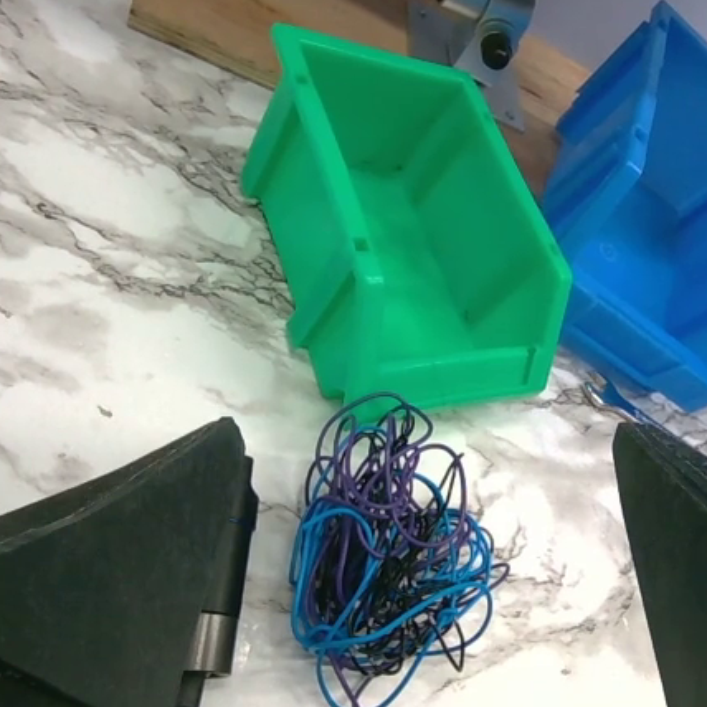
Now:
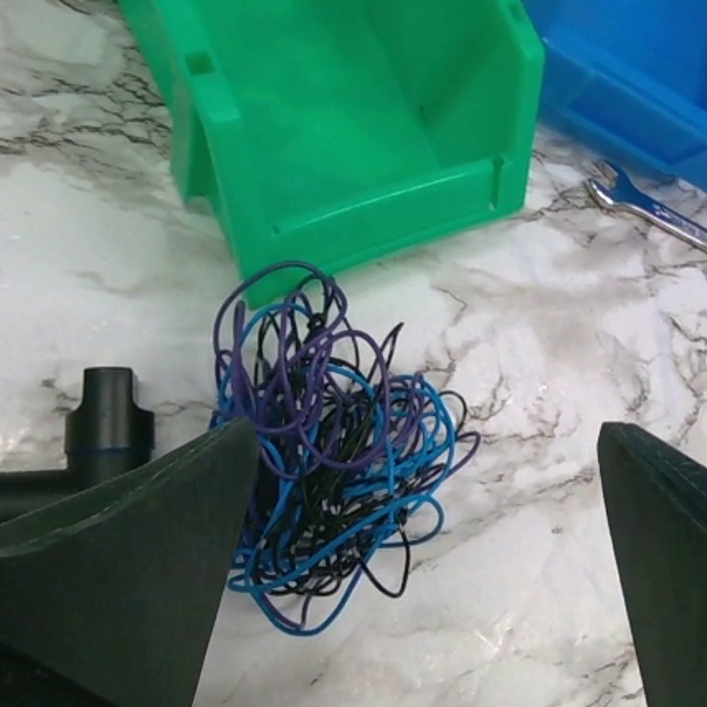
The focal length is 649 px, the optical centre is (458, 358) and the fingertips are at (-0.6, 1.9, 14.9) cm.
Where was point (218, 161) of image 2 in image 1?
[360, 309]
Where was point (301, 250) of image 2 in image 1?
[392, 388]
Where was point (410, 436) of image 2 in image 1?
[461, 549]
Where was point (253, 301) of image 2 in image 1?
[351, 421]
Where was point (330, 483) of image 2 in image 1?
[411, 561]
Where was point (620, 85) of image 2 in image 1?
[615, 312]
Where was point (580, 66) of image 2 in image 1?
[588, 295]
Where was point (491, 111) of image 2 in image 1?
[528, 314]
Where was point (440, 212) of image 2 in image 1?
[488, 380]
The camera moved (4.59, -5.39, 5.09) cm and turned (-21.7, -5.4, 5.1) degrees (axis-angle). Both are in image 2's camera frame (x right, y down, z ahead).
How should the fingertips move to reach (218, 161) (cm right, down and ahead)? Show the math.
Match in image 1: (360, 309)
Lens distortion: small
With the camera's turn undone = (360, 309) rotated by (21.7, 5.4, -5.1) degrees = (399, 51)
Parallax in x = 399 - 218 = 181 px
Pixels from centre = 399 - 458 = -59 px
Depth = (focal length * move right - pixels from centre * move ahead) / parallax = (649 * 4.59 - (-59) * 5.09) / 181 = (2978.91 - (-300.31)) / 181 = 3279.22 / 181 = 18.1 cm
Right of the camera = (x - centre x) * depth / focal length = (218 - 458) * 18.1 / 649 = -6.7 cm
Down from the camera = (y - centre y) * depth / focal length = (161 - 358) * 18.1 / 649 = -5.5 cm
Offset = (right, down, depth) - fingertips = (-6.7, -5.5, 18.1) - (-0.6, 1.9, 14.9) = (-6.1, -7.4, 3.2) cm
Would the fingertips close on that exact spot? no
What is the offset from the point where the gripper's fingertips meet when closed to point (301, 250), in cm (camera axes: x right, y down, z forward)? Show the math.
Match in image 1: (392, 388)
Lens distortion: small
With the camera's turn undone = (392, 388) rotated by (21.7, 5.4, -5.1) degrees = (444, 138)
Parallax in x = 444 - 301 = 143 px
Pixels from centre = 444 - 458 = -14 px
Depth = (focal length * move right - pixels from centre * move ahead) / parallax = (649 * 4.59 - (-14) * 5.09) / 143 = (2978.91 - (-71.26)) / 143 = 3050.17 / 143 = 21.3 cm
Right of the camera = (x - centre x) * depth / focal length = (301 - 458) * 21.3 / 649 = -5.2 cm
Down from the camera = (y - centre y) * depth / focal length = (250 - 358) * 21.3 / 649 = -3.5 cm
Offset = (right, down, depth) - fingertips = (-5.2, -3.5, 21.3) - (-0.6, 1.9, 14.9) = (-4.6, -5.4, 6.4) cm
Would the fingertips close on that exact spot? no
